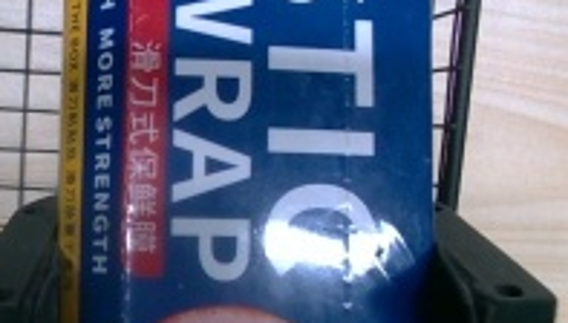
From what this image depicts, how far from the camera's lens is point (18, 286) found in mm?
70

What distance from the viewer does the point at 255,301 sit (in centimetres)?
7.9

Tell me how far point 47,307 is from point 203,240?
0.021m

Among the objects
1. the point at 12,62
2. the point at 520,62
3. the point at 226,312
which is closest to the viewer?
the point at 226,312

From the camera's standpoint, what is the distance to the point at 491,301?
0.077 m

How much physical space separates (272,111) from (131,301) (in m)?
0.030

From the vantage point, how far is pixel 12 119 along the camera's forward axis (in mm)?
193

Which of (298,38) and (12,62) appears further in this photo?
(12,62)

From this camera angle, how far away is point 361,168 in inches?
3.37

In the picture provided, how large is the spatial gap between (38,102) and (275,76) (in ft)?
0.446

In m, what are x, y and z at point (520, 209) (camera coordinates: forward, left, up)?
(0.245, -0.084, -0.018)

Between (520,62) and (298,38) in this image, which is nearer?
(298,38)

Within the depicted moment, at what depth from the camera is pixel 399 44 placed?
9.0cm

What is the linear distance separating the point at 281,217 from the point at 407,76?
0.026 m

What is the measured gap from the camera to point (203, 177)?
0.080 metres

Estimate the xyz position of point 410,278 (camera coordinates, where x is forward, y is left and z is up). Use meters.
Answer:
(0.085, -0.016, -0.015)

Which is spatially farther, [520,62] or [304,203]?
[520,62]

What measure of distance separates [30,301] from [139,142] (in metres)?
0.024

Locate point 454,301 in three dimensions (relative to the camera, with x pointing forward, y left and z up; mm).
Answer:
(82, -21, -18)

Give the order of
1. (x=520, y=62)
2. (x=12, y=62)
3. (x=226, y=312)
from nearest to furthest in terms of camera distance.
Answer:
(x=226, y=312) → (x=12, y=62) → (x=520, y=62)

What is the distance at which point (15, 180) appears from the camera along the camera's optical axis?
0.638 ft

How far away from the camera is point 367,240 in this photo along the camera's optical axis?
8.4 centimetres
